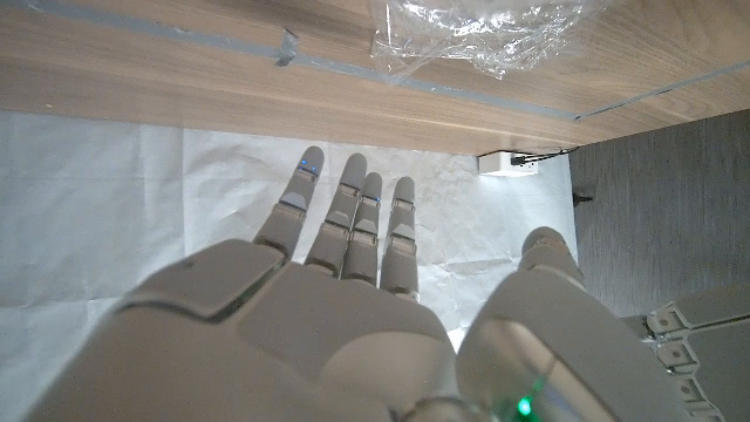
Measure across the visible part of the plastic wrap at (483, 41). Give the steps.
True size ≈ 16.8 cm
Edges: (374, 41), (568, 41)
Size in pixels = 568 - 374 = 194 px
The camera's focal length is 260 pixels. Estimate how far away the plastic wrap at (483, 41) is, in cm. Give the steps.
Distance = focal length × true size / size in pixels = 260 × 16.8 / 194 = 22.5 cm
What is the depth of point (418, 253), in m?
0.546
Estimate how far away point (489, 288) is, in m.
0.611
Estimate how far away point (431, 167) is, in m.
0.621
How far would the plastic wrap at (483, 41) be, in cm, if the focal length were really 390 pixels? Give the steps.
Distance = focal length × true size / size in pixels = 390 × 16.8 / 194 = 33.8 cm
